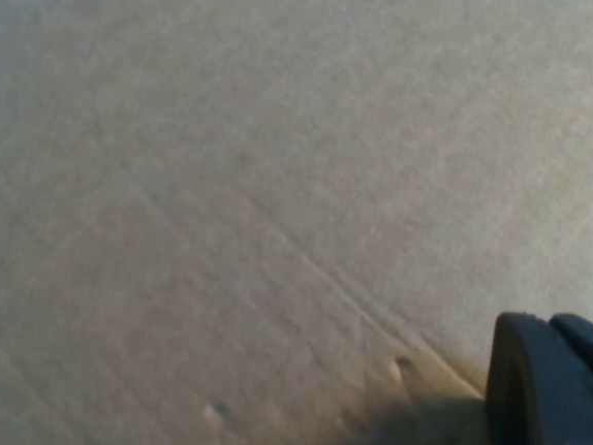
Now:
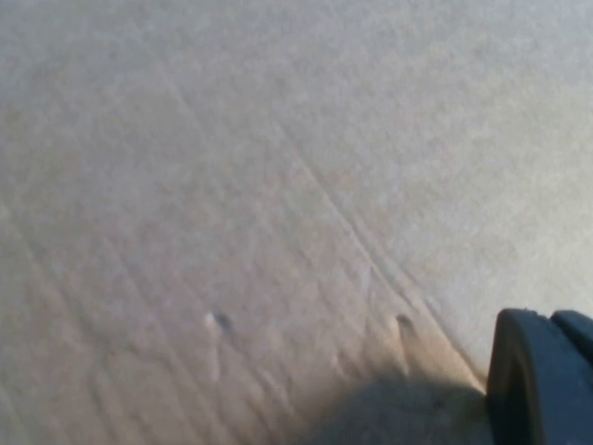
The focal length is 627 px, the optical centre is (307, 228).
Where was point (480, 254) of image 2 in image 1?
[473, 273]
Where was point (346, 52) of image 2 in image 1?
[301, 106]
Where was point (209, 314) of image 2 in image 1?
[207, 406]
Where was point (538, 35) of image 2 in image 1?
[499, 28]
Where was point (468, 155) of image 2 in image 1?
[443, 174]
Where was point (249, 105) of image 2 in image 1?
[214, 188]
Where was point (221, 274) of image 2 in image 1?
[213, 363]
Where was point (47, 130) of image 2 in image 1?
[29, 268]
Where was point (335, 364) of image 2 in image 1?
[340, 425]
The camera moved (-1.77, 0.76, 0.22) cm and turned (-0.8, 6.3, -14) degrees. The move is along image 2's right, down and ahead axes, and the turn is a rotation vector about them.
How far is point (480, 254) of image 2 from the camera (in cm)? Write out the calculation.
In image 1: (473, 273)
Lens distortion: small
Without the rotation = (473, 273) rotated by (0.8, -6.3, 14) degrees = (387, 293)
Shift in x = 387 − 480 = -93 px
Pixels from centre = 387 − 307 = 80 px
Depth = (focal length × move right − pixels from centre × move ahead) / shift = (627 × (-1.77) − 80 × 0.22) / (-93) = (-1109.79 − 17.6) / (-93) = -1127.39 / (-93) = 12.1 cm
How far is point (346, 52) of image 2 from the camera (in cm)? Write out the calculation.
In image 1: (301, 106)
Lens distortion: small
Without the rotation = (301, 106) rotated by (0.8, -6.3, 14) degrees = (263, 90)
Shift in x = 263 − 346 = -83 px
Pixels from centre = 263 − 307 = -44 px
Depth = (focal length × move right − pixels from centre × move ahead) / shift = (627 × (-1.77) − (-44) × 0.22) / (-83) = (-1109.79 − (-9.68)) / (-83) = -1100.11 / (-83) = 13.3 cm
